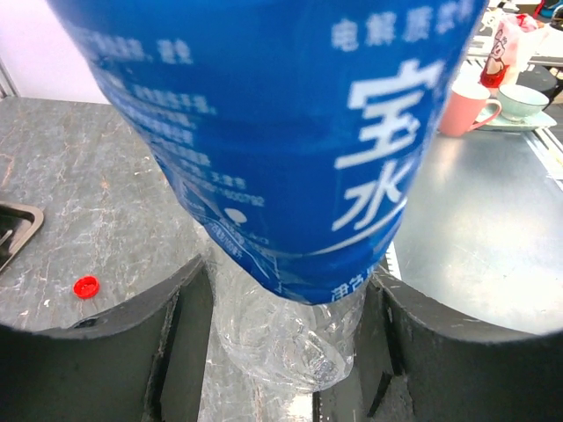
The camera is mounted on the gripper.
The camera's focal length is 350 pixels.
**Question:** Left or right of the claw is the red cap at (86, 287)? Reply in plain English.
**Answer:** With the gripper as reference, the red cap at (86, 287) sits to the left.

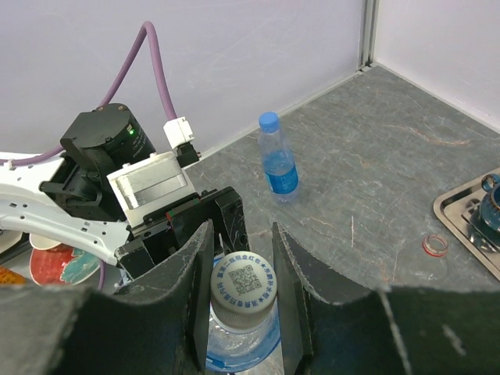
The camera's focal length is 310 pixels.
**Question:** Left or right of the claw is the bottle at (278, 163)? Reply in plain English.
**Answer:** With the gripper as reference, the bottle at (278, 163) sits to the right.

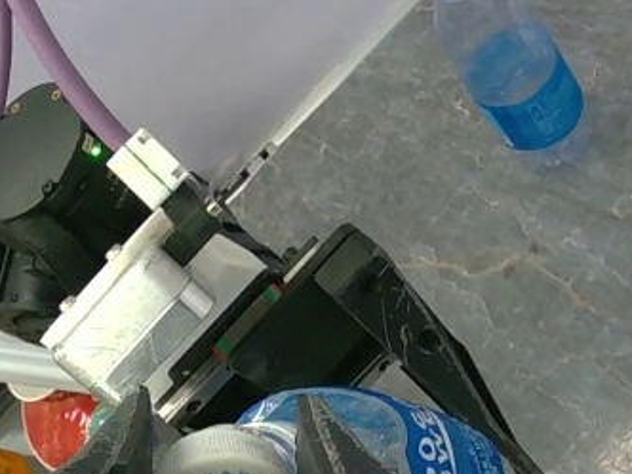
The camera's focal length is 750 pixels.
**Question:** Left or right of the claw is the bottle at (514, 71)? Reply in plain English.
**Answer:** With the gripper as reference, the bottle at (514, 71) sits to the right.

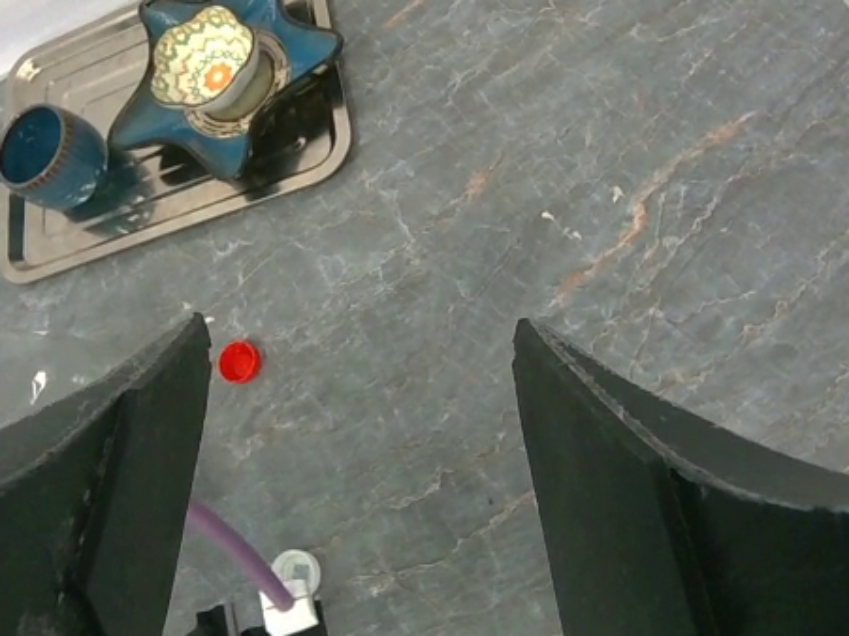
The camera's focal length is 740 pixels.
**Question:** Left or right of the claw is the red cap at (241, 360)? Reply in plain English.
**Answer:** With the gripper as reference, the red cap at (241, 360) sits to the left.

